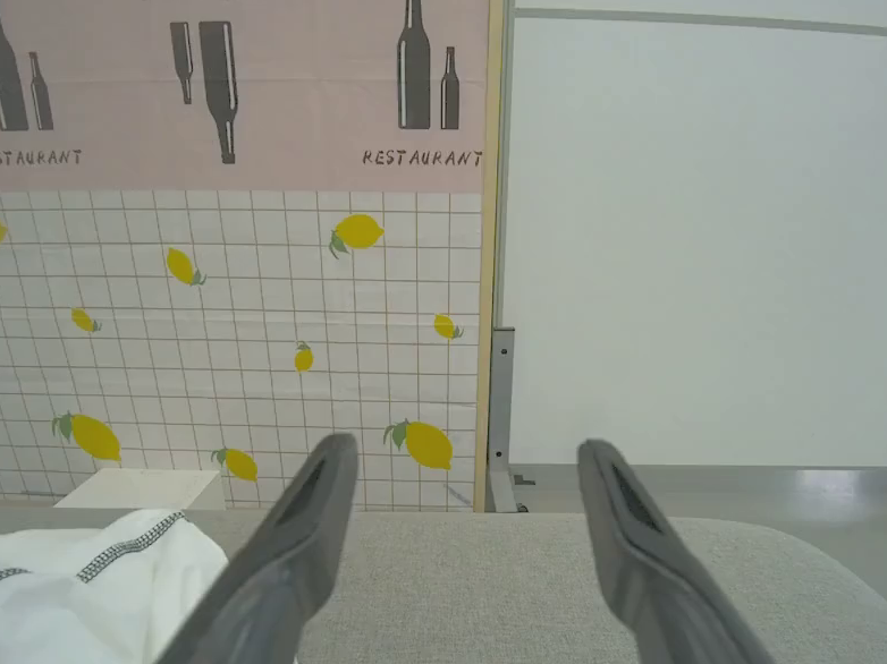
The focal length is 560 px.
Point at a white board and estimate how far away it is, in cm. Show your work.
Location: (813, 206)
Opposite edges: (818, 466), (838, 33)
Span in pixels = √((838 − 818)² + (466 − 33)²) = 433 px
Physical span ≈ 79.5 cm
Depth = focal length × physical span / span in pixels = 560 × 79.5 / 433 = 102.8 cm
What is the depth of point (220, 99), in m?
0.781
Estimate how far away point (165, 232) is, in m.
0.848
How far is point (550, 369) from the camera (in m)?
1.094
